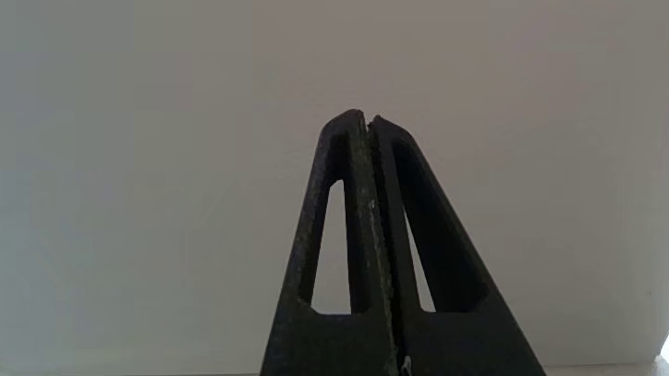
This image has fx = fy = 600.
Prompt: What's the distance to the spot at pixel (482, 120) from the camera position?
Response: About 56 cm from the camera.

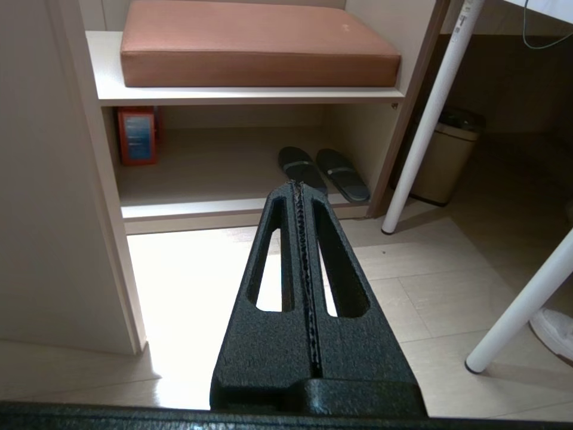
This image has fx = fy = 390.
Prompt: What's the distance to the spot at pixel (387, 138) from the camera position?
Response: About 114 cm from the camera.

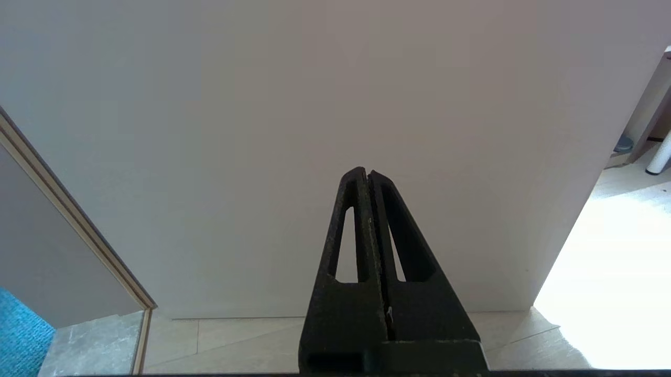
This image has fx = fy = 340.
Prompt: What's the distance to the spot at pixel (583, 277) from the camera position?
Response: About 92 cm from the camera.

